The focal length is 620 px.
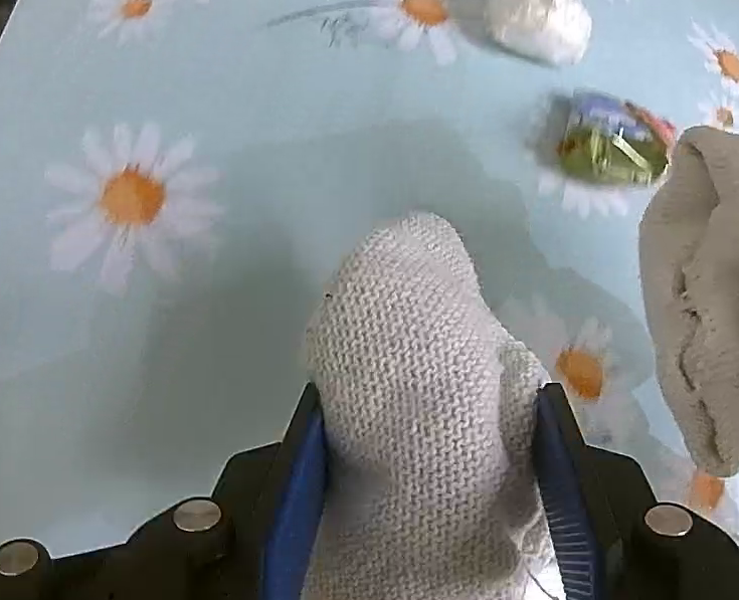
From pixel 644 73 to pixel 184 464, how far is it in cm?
28.4

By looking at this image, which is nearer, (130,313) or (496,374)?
(496,374)

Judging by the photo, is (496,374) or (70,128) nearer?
(496,374)

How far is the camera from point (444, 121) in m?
0.245

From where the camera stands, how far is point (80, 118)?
0.207m

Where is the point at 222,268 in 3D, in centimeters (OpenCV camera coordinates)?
(-4.9, -1.0, 20.4)

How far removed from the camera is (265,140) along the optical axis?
0.223 m

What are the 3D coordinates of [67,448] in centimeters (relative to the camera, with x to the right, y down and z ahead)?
(-9.5, 4.7, 17.4)

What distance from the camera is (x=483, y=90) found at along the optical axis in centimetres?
25.5

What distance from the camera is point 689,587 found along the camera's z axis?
0.063 m

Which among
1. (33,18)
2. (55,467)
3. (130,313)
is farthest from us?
(33,18)

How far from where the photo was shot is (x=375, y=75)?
0.244m

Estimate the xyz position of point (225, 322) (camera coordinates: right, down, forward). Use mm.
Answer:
(-47, 8, 199)

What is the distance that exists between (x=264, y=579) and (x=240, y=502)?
1.5cm

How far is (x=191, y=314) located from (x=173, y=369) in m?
0.019

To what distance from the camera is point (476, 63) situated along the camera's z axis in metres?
0.260

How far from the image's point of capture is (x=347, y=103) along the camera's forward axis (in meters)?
0.237

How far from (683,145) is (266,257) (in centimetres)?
13.6

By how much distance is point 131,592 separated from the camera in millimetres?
67

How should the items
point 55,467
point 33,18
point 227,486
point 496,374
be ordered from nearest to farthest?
1. point 227,486
2. point 496,374
3. point 55,467
4. point 33,18

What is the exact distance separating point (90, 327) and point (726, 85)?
0.347 meters

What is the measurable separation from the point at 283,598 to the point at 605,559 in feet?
0.145
